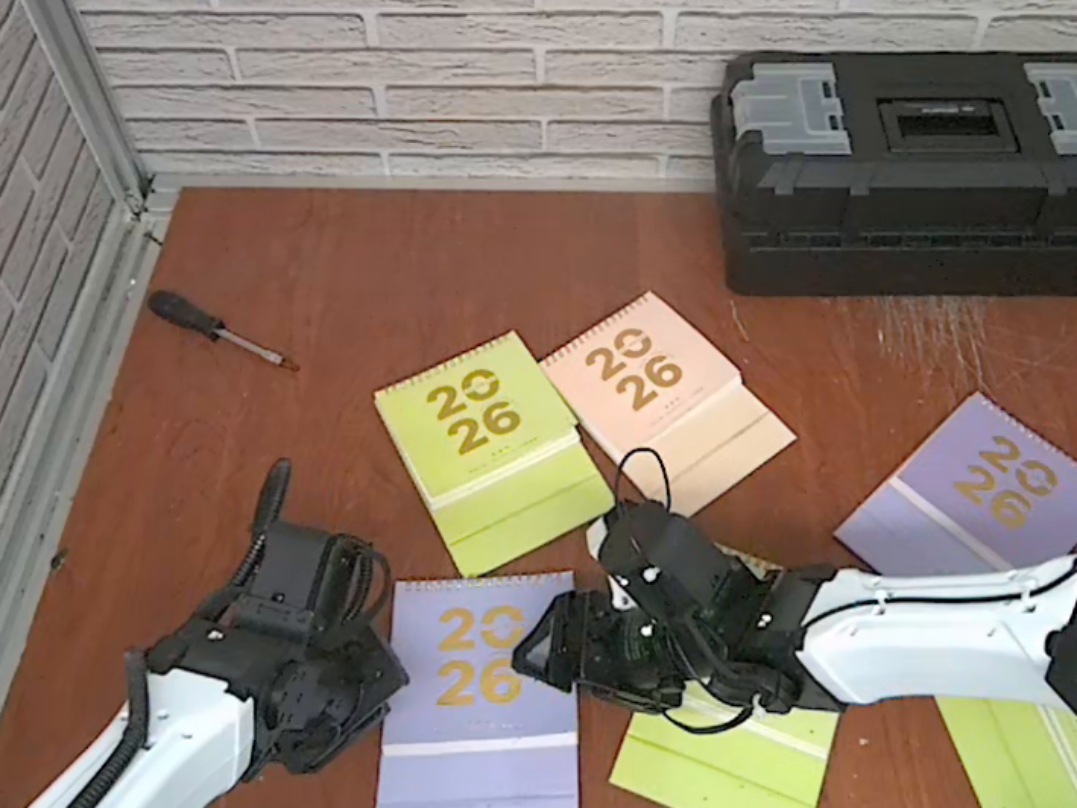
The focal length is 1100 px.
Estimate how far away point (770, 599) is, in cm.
69.3
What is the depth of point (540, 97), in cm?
118.7
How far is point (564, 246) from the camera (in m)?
1.192
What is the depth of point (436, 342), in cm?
110.4
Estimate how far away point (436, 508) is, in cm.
97.9
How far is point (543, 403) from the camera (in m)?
1.033
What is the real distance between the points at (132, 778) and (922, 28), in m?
0.958
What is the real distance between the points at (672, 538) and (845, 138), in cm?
49.2
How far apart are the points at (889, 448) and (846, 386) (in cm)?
7.6
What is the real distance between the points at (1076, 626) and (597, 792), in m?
0.455
